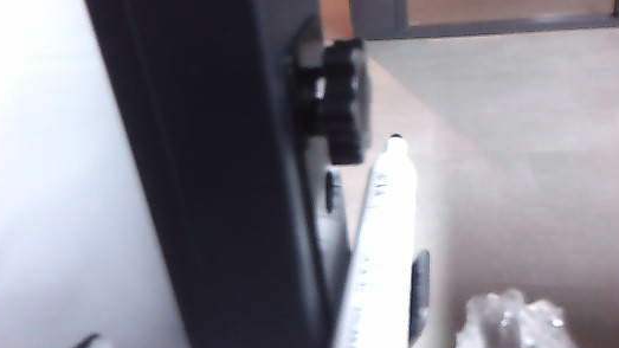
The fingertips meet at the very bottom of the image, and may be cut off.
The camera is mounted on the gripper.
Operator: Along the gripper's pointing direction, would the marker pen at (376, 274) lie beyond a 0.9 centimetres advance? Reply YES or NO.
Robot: YES
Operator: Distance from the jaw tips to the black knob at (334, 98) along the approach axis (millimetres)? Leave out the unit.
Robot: 18
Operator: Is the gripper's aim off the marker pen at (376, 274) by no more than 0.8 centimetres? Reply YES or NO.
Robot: NO
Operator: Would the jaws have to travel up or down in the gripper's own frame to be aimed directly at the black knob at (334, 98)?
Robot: up
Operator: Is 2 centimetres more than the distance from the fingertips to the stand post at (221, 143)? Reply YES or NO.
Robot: NO
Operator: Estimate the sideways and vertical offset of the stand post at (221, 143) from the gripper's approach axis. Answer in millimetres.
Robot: left 10 / up 33
